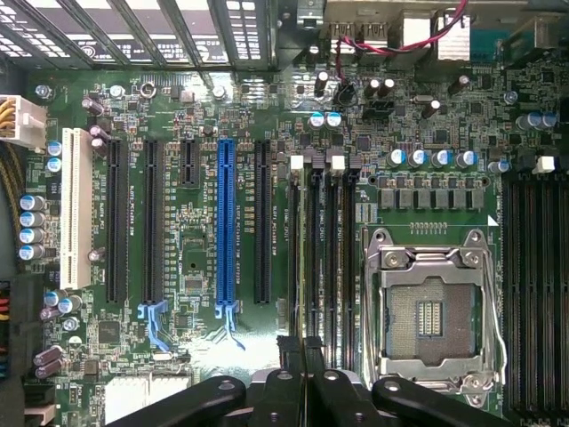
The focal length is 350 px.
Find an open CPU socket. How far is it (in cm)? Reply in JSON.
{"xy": [432, 307], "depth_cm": 19.9}
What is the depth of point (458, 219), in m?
0.203
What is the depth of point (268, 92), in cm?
20.2
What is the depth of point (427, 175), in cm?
20.3
